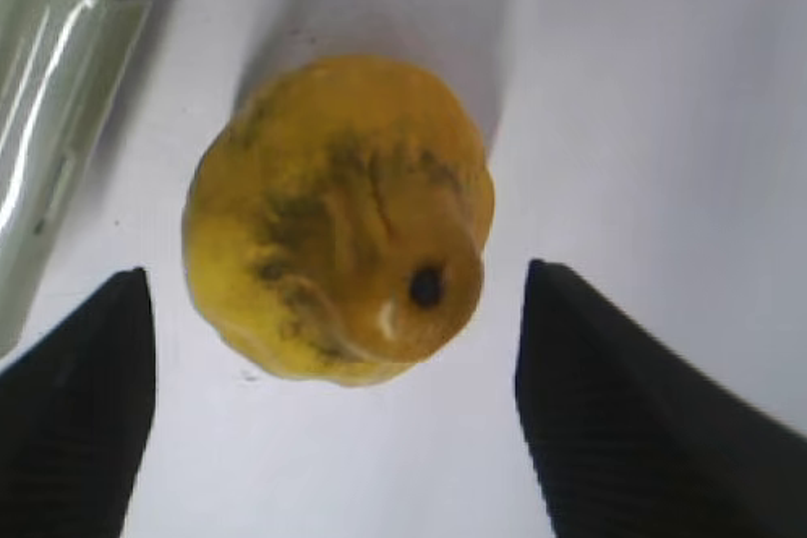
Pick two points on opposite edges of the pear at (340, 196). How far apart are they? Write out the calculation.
Physical size ≈ 6.7 cm
Edges: (320, 379), (356, 55)
Size in pixels = √((356 − 320)² + (379 − 55)²) = 326 px
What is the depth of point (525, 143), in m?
0.206
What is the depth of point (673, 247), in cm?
21.1
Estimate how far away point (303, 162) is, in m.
0.144
